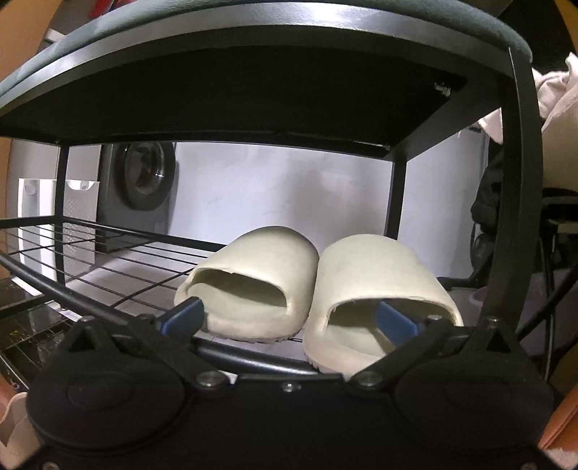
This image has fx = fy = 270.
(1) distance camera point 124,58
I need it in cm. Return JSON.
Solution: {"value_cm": 13.3}
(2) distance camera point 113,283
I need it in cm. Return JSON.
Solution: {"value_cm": 77.7}
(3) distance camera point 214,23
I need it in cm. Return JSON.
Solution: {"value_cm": 11.4}
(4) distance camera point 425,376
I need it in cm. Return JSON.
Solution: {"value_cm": 5.2}
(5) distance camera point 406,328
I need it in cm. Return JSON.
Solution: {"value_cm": 9.8}
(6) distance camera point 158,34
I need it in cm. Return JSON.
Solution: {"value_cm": 11.7}
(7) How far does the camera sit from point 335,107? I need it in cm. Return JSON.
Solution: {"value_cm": 24.0}
